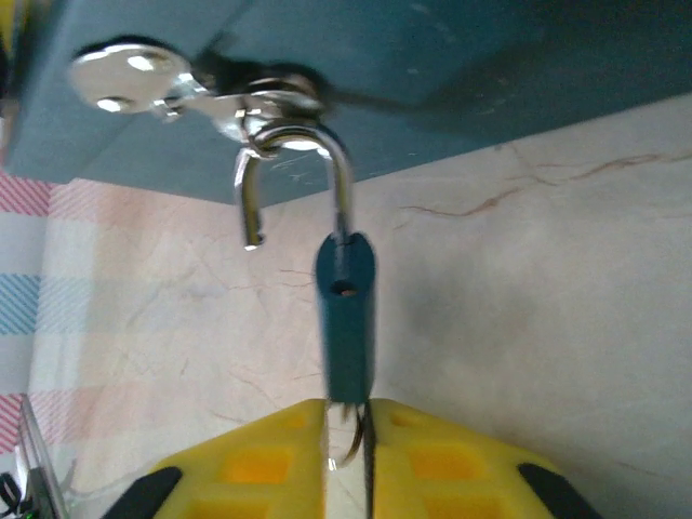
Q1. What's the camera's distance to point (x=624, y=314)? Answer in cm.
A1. 6.8 centimetres, roughly.

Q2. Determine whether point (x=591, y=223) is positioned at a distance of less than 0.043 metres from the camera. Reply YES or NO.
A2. NO

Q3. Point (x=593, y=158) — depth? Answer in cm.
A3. 7.3 centimetres, roughly.

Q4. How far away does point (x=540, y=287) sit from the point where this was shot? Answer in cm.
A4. 7.8 centimetres from the camera.

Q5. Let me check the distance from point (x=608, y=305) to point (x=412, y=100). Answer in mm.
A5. 47 millimetres

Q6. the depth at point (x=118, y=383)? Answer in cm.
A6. Estimated at 26.8 centimetres.

